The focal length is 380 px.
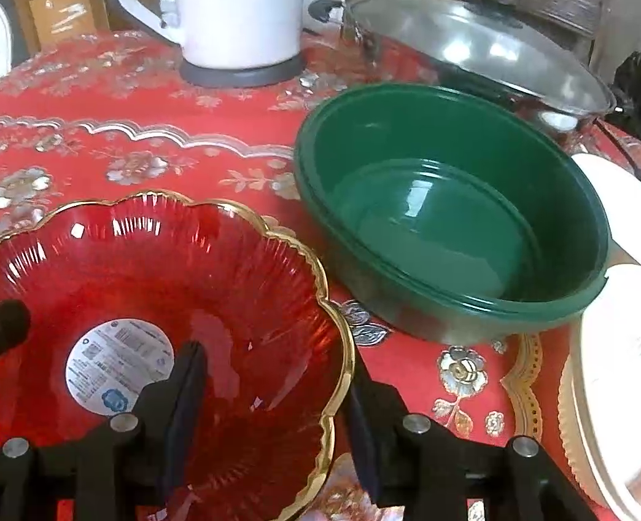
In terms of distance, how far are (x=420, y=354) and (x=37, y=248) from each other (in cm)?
18.4

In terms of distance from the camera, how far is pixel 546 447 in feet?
0.483

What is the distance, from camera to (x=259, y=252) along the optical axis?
5.46 inches

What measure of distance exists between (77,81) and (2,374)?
405 millimetres

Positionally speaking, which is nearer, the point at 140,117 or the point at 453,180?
the point at 453,180

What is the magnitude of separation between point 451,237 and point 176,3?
12.90 inches

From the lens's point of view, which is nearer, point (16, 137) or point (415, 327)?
point (415, 327)

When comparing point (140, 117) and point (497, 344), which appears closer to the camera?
point (497, 344)

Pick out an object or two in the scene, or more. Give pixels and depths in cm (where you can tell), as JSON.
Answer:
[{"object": "red glass bowl", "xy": [150, 268]}, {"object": "lidded steel pan", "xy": [476, 47], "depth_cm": 34.4}]

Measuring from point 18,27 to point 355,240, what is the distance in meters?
1.345

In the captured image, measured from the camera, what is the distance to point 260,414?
11.2 cm

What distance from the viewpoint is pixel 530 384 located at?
169 mm

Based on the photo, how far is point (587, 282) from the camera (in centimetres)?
13.2

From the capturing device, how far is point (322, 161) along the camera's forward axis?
189 millimetres

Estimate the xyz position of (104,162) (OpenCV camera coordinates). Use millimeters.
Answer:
(-165, -76, 251)

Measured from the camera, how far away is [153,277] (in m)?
0.145

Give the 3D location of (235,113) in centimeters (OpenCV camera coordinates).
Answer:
(-7.0, -12.6, 30.2)

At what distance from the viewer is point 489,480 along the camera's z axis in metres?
0.068
